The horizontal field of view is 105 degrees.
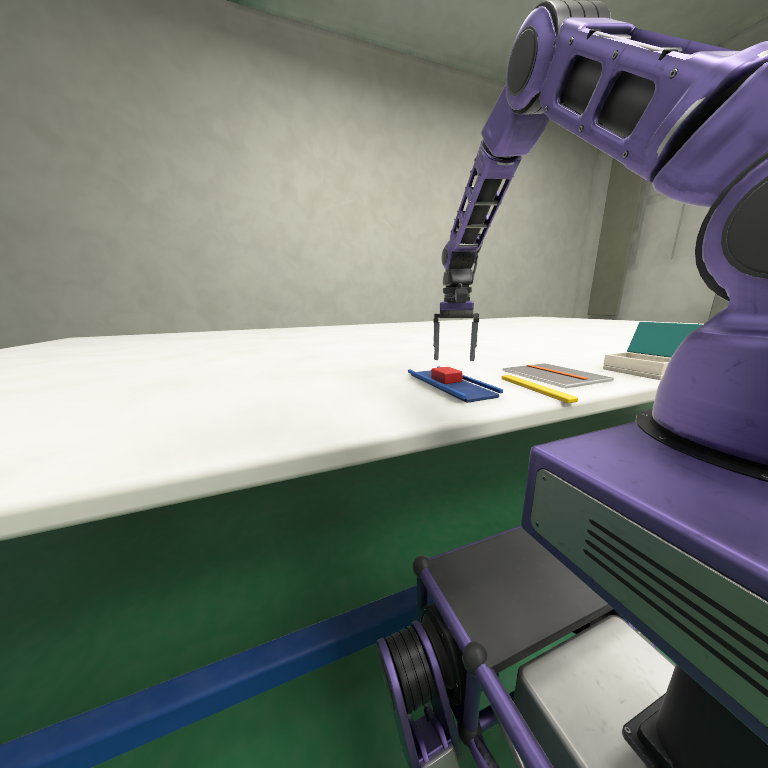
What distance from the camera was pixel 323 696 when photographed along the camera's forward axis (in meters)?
0.766

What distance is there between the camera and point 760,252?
0.184 meters

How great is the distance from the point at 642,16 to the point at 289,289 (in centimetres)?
695.6

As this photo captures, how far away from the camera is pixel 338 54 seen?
471.3cm

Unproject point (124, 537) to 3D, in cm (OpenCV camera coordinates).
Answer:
(-116.8, 69.1, 131.0)

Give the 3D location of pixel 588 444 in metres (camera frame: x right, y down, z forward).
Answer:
(0.163, 0.048, 0.231)

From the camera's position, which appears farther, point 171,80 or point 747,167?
point 171,80

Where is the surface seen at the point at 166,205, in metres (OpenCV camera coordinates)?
(-3.300, -2.708, 4.417)

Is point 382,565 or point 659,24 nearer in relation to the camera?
point 382,565

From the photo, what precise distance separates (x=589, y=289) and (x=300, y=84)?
7.545 m

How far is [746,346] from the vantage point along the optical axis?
0.187m

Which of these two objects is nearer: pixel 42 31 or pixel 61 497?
pixel 61 497

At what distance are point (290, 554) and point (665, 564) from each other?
4.353 ft

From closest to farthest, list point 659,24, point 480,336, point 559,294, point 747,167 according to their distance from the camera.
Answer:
1. point 747,167
2. point 480,336
3. point 659,24
4. point 559,294

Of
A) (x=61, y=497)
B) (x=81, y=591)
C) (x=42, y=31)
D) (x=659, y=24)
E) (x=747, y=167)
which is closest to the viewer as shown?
(x=747, y=167)

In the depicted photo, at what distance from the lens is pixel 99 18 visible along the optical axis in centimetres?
374.0

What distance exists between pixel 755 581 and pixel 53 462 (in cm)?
70.7

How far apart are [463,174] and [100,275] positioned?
6.612 meters

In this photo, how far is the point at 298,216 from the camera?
5071 mm

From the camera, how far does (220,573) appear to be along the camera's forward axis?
1.124 m

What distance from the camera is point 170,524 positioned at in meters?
1.383

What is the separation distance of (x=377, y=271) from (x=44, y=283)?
5.055m

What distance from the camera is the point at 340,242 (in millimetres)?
5416
